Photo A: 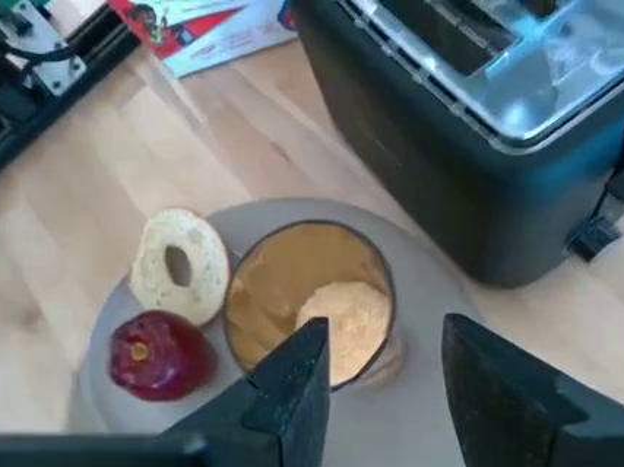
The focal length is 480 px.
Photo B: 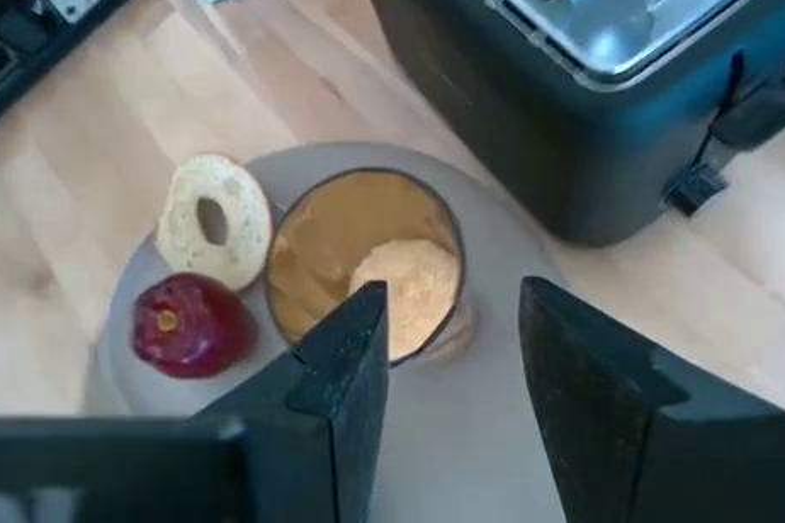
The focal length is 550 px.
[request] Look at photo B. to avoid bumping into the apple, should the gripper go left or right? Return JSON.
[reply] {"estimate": "right"}
